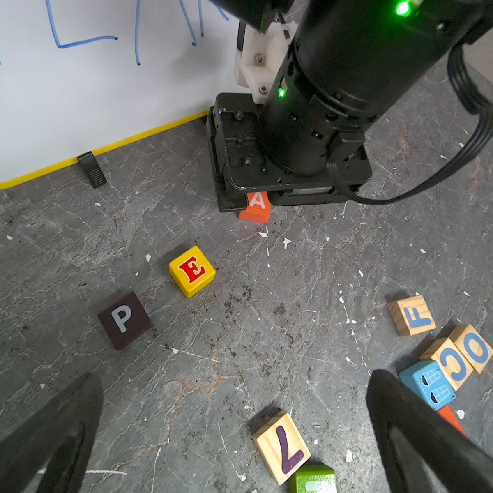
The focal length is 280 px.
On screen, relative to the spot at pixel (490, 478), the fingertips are higher.
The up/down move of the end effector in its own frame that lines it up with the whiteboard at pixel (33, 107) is 7 centimetres up.
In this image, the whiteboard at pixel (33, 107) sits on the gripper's left.
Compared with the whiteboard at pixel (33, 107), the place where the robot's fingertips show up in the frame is lower.
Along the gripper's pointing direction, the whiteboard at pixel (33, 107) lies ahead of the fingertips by 17 centimetres.
